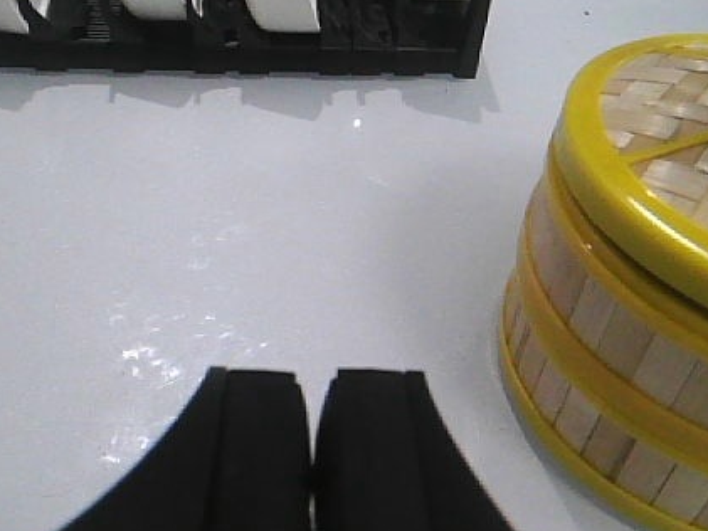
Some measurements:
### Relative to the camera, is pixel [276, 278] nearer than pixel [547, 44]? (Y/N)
Y

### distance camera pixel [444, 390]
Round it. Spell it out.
forty-four centimetres

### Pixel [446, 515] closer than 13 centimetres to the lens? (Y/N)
Y

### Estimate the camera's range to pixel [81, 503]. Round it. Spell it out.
thirty-seven centimetres

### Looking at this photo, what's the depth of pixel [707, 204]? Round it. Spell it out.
thirty-two centimetres

